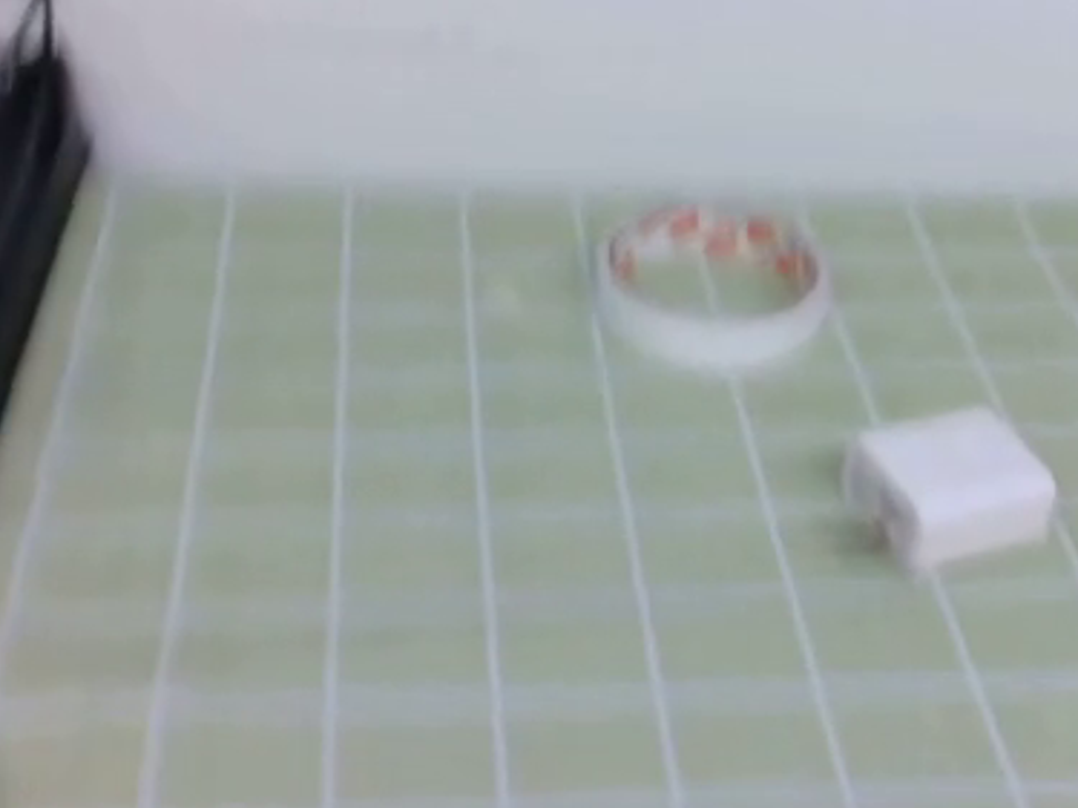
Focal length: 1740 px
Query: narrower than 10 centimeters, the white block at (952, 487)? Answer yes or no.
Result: Yes.
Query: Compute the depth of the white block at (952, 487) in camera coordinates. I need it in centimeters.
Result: It's 55.6 centimeters away.
